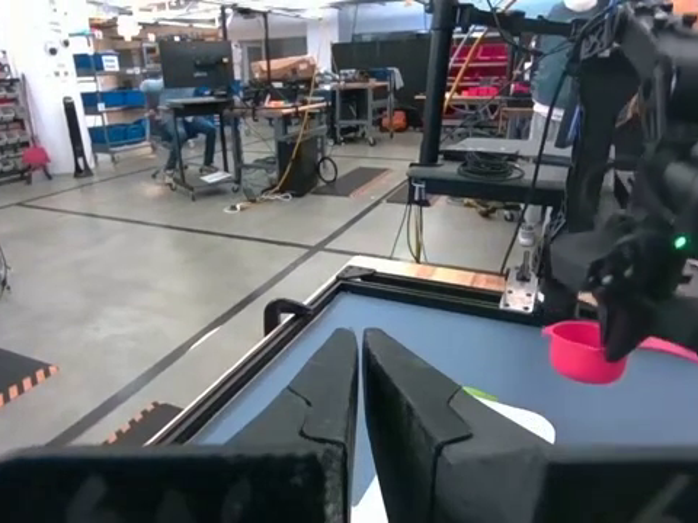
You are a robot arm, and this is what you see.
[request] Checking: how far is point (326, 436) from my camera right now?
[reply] 5.9 centimetres, roughly.
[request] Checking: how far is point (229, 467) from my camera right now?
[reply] 3.4 centimetres, roughly.
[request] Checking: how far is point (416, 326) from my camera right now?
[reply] 78.2 centimetres, roughly.
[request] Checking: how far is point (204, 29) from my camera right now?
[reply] 623.2 centimetres, roughly.
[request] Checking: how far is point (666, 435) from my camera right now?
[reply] 55.1 centimetres, roughly.
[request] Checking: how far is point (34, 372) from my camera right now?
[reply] 226.0 centimetres, roughly.
